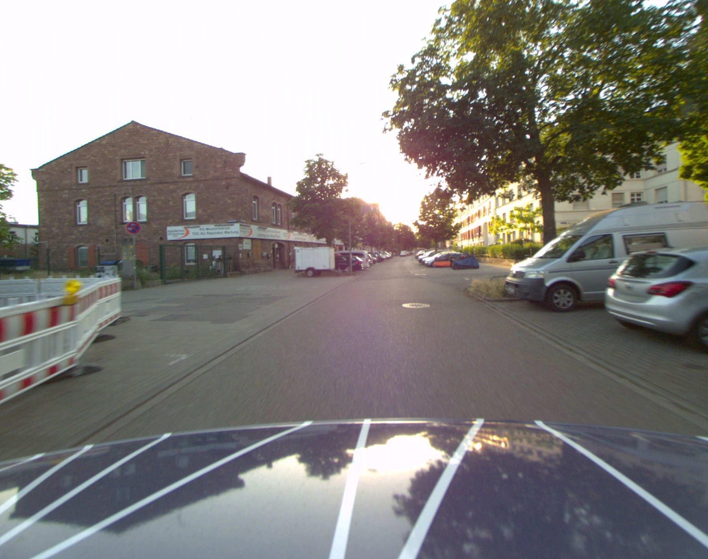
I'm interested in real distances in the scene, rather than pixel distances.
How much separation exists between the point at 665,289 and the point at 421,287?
11.0 m

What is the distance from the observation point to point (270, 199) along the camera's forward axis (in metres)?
30.1

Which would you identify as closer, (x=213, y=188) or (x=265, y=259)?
(x=213, y=188)

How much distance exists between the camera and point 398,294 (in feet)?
43.4

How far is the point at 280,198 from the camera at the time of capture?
107ft

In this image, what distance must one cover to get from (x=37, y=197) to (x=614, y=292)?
3847 centimetres

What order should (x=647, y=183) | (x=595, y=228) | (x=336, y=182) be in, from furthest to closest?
(x=647, y=183)
(x=336, y=182)
(x=595, y=228)

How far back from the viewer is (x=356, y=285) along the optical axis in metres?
17.8

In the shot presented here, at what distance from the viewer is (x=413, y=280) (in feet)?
64.8

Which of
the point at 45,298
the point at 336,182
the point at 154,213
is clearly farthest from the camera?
the point at 154,213

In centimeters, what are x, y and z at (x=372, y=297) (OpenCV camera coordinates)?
(70, 64, 1264)

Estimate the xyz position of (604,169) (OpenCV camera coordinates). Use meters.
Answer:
(8.29, -3.64, 10.44)

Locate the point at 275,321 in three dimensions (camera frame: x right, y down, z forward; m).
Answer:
(-2.05, 1.07, 8.91)

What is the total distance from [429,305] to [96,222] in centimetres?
2894

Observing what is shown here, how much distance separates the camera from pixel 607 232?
7.54 m

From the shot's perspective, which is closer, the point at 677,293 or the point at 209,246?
the point at 677,293

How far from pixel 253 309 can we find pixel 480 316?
22.7 ft

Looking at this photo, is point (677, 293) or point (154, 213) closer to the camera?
point (677, 293)

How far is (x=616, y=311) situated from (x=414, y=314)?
4543mm

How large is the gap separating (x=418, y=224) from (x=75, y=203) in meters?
33.0

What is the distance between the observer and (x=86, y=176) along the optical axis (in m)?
28.8

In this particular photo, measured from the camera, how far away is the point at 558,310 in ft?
25.7

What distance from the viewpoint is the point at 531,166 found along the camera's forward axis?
11.4 metres
